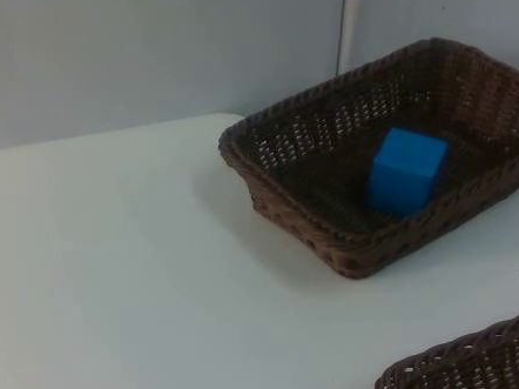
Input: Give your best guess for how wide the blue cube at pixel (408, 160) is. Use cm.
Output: ~5.2 centimetres
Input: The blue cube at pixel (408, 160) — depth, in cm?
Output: ~59.6 centimetres
